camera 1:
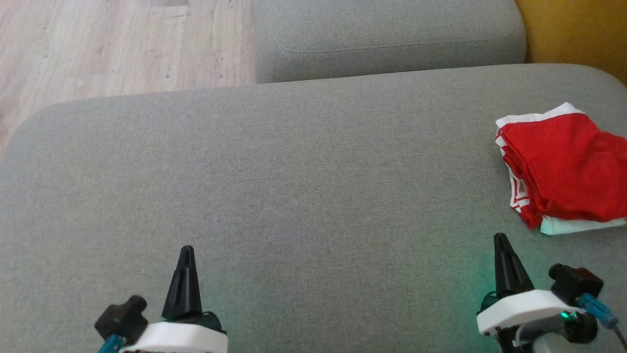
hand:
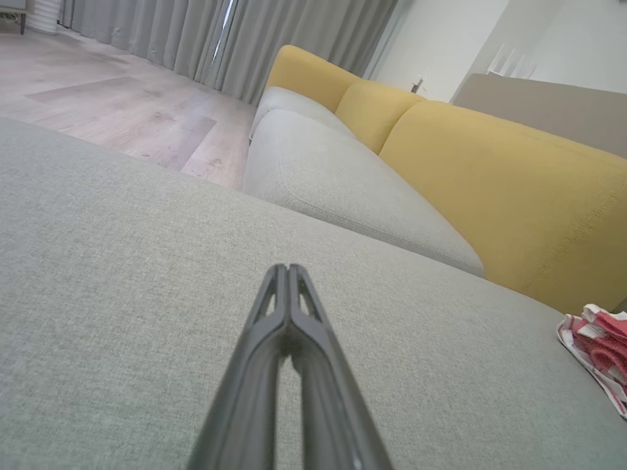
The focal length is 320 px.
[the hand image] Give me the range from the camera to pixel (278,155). 0.831 metres
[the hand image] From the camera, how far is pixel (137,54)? 3.074 metres
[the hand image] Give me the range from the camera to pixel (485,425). 0.234 metres
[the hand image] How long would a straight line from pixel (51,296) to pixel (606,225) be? 0.916 metres
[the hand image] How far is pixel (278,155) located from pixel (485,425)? 0.722 metres
